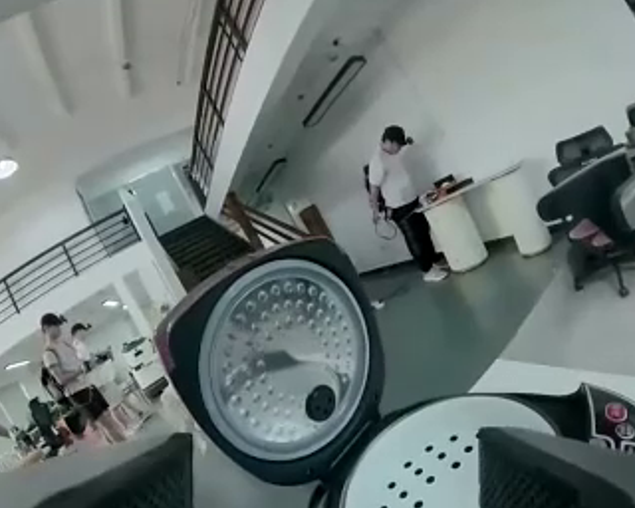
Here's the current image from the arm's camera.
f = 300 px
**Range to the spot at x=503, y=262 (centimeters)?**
244.2 cm

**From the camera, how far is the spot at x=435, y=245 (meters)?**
2.985 m

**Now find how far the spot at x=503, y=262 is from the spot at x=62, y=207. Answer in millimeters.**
7366 mm

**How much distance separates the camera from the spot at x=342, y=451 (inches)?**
13.0 in

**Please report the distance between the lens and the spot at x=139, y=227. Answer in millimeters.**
2401 mm

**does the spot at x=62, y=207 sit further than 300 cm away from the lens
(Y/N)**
Y

